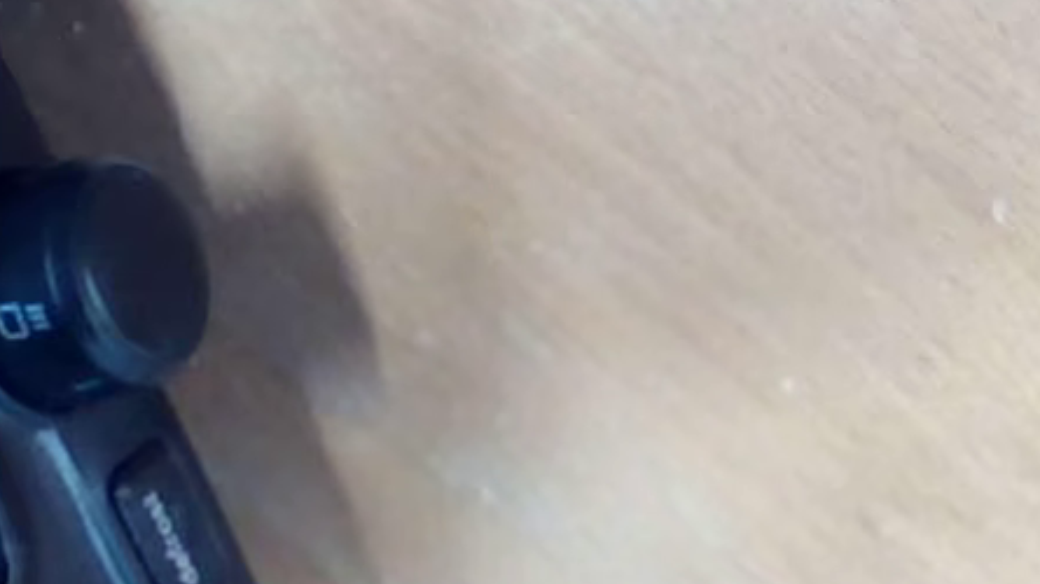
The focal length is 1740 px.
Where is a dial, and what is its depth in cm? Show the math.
Pixel: (71, 286)
Edges: (50, 167), (111, 394)
Size in pixels = sqrt((111 - 50)^2 + (394 - 167)^2) = 235 px
True size: about 3.3 cm
Depth = focal length * true size / size in pixels = 1740 * 3.3 / 235 = 24.4 cm
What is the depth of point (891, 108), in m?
0.25
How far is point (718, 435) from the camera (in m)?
0.29
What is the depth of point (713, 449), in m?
0.29
